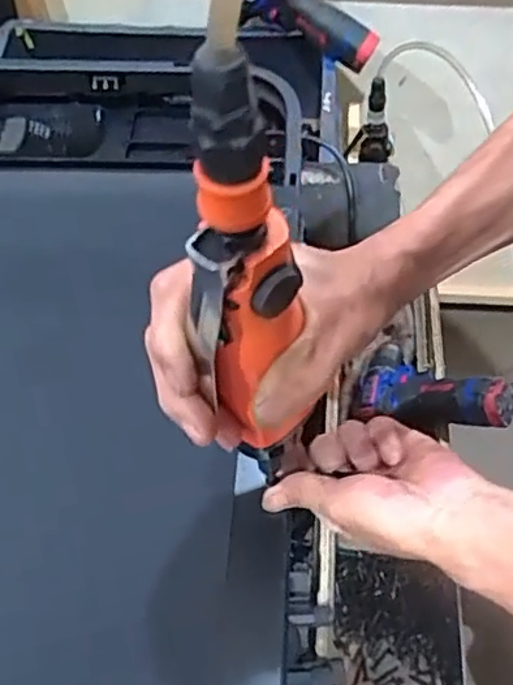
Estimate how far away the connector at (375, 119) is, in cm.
102.7
